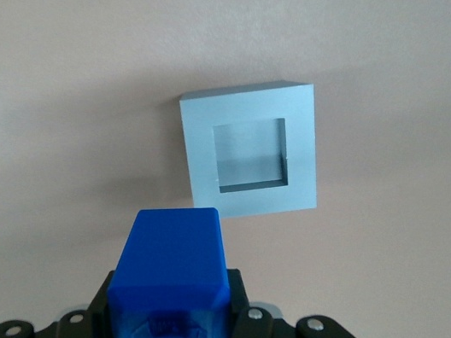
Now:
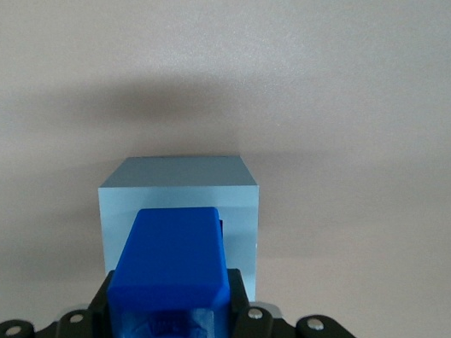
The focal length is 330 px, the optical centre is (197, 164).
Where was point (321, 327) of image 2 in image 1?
on the gripper
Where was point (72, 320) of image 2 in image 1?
on the gripper
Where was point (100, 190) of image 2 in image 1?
[181, 104]
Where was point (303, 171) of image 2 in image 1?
[341, 89]
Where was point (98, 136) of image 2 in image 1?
[158, 76]
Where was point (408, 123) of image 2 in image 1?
[434, 34]
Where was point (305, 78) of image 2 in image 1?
[337, 3]
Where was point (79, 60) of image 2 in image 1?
[136, 9]
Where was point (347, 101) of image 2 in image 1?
[376, 20]
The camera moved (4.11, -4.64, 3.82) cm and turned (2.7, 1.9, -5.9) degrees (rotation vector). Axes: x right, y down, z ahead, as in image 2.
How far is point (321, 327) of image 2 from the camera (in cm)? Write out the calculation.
In image 1: it moves with the camera, so can't triangulate
Depth ~ 9.6 cm
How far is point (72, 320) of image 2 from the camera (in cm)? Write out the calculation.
In image 1: it moves with the camera, so can't triangulate
Depth ~ 10.5 cm
